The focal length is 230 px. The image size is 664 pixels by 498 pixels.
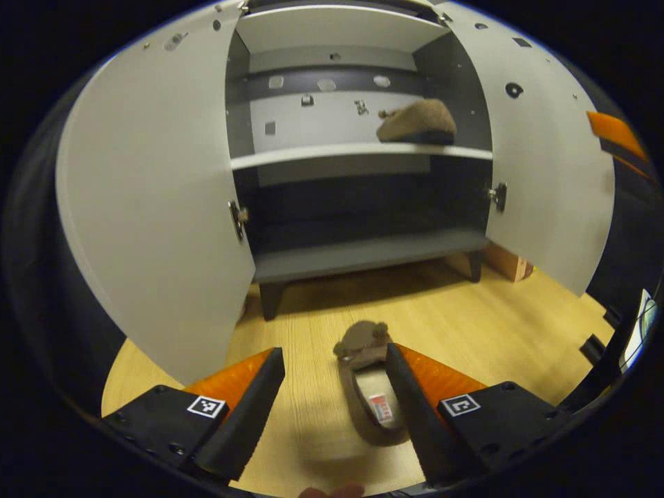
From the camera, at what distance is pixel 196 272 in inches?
7.17

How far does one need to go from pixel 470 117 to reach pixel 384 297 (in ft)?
1.670

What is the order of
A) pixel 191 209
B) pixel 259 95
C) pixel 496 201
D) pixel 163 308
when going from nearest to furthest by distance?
pixel 163 308, pixel 191 209, pixel 496 201, pixel 259 95

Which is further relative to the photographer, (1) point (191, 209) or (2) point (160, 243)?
(1) point (191, 209)

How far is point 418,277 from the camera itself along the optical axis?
507mm

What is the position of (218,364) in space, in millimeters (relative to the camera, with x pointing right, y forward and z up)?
(-117, 176, -135)

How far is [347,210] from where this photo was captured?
0.608 meters

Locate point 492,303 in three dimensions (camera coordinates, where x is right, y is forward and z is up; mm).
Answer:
(348, 373, -134)

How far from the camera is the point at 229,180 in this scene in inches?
11.37

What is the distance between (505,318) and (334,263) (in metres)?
0.374

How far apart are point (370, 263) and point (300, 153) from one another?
22.9 centimetres

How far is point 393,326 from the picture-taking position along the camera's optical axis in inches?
14.87

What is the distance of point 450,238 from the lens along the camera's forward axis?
411 millimetres

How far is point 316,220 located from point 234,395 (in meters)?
0.531

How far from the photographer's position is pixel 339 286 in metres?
0.513

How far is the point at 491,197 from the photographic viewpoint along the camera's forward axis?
338mm

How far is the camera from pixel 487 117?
28.1cm

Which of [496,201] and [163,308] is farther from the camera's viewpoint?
[496,201]

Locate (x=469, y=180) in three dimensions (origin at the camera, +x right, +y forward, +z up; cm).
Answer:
(31.6, 41.4, 17.9)

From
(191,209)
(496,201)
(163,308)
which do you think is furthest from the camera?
(496,201)

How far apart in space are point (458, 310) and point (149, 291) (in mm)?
483

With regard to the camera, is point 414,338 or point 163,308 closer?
point 163,308

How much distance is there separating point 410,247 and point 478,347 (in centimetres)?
24.7
